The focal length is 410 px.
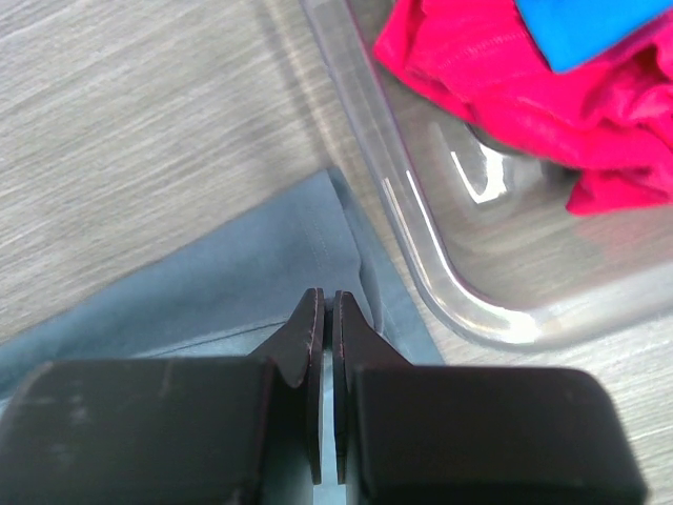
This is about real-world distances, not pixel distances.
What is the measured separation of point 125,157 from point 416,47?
0.167 m

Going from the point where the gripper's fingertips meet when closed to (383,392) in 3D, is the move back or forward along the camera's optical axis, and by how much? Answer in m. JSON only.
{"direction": "back", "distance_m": 0.108}

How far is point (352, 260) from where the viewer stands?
229 millimetres

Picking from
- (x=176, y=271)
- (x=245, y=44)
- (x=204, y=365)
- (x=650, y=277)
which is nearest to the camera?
(x=204, y=365)

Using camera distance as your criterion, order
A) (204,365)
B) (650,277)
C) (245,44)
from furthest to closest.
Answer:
(245,44)
(650,277)
(204,365)

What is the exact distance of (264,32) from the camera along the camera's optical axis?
0.708 feet

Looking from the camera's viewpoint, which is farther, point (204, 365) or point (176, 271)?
point (176, 271)

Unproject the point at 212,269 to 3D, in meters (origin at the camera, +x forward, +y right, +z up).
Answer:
(0.236, -0.072, -0.010)

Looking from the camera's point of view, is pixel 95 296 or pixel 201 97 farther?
pixel 95 296

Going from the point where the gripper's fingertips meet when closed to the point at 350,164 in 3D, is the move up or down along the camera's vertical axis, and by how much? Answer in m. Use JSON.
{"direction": "up", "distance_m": 0.065}

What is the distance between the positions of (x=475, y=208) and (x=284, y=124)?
11.3cm

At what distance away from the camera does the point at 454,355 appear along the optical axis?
23.7cm

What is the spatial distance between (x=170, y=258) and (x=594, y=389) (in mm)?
236

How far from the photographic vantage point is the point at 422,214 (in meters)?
0.157

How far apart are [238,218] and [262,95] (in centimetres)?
6.8

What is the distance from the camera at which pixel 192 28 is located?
218 millimetres

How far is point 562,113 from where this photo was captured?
17.6 centimetres

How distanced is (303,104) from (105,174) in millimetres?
120

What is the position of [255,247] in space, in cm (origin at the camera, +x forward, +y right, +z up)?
(23.2, -4.7, 0.2)

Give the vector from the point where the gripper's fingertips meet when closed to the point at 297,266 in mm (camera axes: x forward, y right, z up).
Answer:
(83, -20, 10)

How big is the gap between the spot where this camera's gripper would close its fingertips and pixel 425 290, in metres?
0.037

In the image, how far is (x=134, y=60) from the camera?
0.729 ft

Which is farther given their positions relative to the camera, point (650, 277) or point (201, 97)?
point (201, 97)

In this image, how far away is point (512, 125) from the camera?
0.183m

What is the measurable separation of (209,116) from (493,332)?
7.09 inches

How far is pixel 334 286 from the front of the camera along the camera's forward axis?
9.06 inches

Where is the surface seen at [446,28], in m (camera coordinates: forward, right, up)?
(0.181, 0.048, 0.099)
